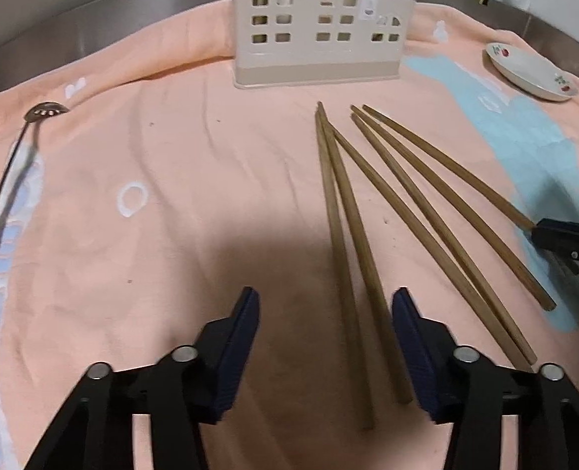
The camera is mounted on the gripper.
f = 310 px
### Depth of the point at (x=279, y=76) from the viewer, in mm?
280

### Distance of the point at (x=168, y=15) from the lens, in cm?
27.5

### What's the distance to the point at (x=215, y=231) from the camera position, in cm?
17.9

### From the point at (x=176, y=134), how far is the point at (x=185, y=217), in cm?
9.1

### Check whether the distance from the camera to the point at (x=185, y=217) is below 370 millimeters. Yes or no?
yes

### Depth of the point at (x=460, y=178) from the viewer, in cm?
21.2

